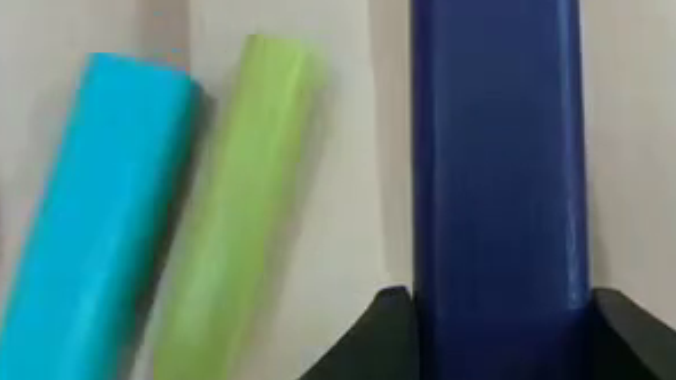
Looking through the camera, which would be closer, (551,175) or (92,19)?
(551,175)

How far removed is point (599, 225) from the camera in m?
0.178

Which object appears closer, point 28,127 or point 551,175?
point 551,175

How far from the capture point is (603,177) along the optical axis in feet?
0.589

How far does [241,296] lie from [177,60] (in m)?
0.062

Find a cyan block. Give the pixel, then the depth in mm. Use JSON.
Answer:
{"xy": [90, 255], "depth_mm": 166}

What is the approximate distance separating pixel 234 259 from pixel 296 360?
3.0cm

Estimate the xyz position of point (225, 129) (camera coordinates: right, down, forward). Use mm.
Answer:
(-24, -13, 170)

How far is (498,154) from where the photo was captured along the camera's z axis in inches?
3.97

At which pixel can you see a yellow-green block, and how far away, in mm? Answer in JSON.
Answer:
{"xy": [239, 209], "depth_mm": 167}

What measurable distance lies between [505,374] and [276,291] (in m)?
0.090

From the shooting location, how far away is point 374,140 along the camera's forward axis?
18.3cm

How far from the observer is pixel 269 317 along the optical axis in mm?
177

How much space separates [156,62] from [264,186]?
0.045 meters

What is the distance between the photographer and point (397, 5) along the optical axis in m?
0.188

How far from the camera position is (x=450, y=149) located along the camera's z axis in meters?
0.102

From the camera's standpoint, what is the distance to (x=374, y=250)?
179 millimetres

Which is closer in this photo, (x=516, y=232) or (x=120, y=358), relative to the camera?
(x=516, y=232)

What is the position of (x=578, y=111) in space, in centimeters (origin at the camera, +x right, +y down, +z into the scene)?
(3.4, -1.1, 10.2)

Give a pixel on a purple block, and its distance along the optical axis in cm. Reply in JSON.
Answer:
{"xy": [496, 140], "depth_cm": 10.1}
